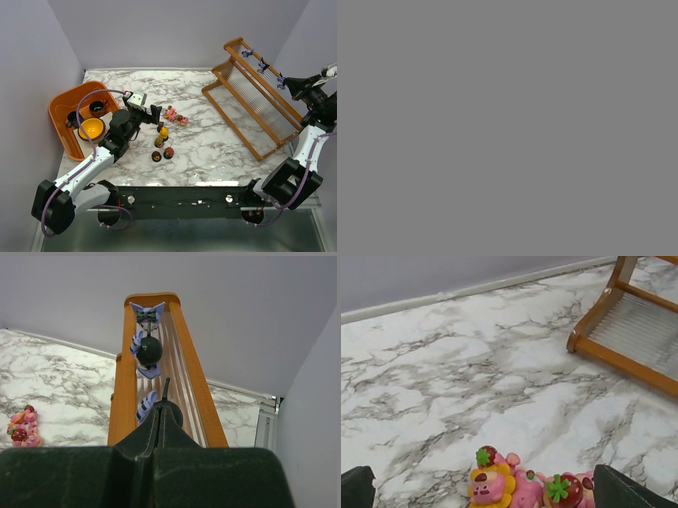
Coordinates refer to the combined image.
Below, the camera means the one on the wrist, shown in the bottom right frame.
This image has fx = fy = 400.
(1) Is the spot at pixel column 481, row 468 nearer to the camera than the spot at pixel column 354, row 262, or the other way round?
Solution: The nearer one is the spot at pixel column 481, row 468.
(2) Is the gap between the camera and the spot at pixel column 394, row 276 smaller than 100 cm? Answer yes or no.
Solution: yes
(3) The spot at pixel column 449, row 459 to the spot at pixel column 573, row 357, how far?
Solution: About 23.3 cm apart.
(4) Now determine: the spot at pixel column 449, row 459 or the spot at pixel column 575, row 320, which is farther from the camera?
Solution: That would be the spot at pixel column 575, row 320.
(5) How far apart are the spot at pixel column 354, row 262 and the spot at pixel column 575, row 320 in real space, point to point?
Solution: Somewhere around 32.3 cm.
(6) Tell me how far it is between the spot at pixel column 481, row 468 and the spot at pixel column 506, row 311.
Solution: 29.4 cm or so.
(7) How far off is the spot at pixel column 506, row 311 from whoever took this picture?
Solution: I'd say 61.8 cm.
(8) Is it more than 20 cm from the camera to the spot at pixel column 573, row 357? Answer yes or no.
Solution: yes
